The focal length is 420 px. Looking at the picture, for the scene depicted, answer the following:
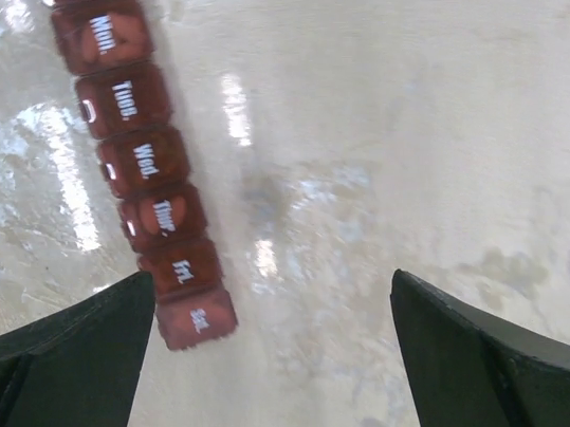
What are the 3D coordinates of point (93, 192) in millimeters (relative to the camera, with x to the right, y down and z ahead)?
(-99, -11, 213)

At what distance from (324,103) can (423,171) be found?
7.5cm

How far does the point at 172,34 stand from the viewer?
0.208 meters

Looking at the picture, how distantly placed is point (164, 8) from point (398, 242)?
0.600ft

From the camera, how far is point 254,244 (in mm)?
238

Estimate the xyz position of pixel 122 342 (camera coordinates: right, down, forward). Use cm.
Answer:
(-4.6, 3.7, 11.5)

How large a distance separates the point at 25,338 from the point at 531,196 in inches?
11.44

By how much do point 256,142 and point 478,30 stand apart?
0.475ft

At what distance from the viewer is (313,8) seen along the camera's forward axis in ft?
0.725

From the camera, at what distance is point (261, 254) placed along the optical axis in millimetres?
240

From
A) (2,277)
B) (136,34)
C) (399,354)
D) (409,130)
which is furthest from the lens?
(399,354)

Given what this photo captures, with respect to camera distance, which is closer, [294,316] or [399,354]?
[294,316]

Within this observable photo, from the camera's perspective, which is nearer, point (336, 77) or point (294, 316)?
point (336, 77)

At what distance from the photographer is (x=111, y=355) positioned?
0.356 ft

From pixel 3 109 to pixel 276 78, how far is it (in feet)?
0.443

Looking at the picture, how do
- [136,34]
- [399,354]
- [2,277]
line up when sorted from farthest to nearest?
[399,354] > [2,277] > [136,34]

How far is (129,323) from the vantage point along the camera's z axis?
0.398ft

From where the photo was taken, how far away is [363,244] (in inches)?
9.98

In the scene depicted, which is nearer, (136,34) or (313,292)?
(136,34)

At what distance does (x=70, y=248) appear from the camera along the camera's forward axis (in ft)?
0.707

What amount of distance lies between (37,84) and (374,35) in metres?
0.175

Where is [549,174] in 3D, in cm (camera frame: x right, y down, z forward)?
(17.3, -2.5, 27.5)

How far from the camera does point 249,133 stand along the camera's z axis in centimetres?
22.5
